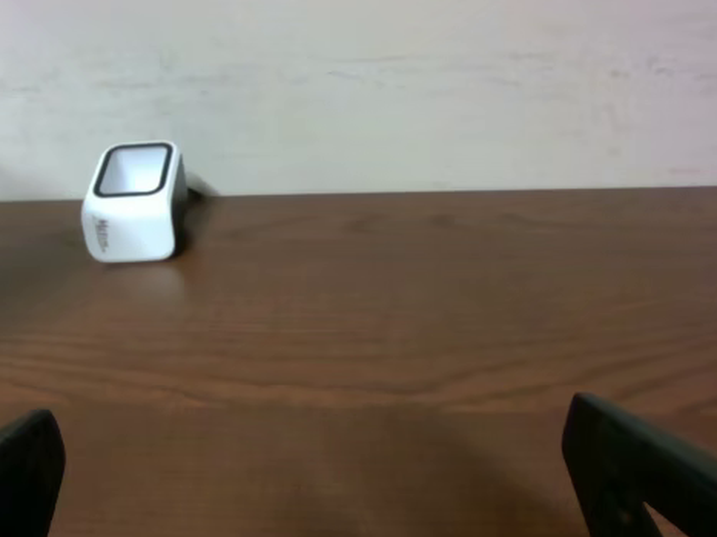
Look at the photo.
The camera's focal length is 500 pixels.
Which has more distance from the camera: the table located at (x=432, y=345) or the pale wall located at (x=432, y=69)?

pale wall

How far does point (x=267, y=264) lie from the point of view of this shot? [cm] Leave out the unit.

47.0

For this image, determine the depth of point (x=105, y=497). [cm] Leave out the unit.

26.1

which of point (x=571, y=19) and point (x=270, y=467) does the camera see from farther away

point (x=571, y=19)

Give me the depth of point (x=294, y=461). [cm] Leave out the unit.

28.5

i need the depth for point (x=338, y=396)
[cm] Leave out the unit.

32.8

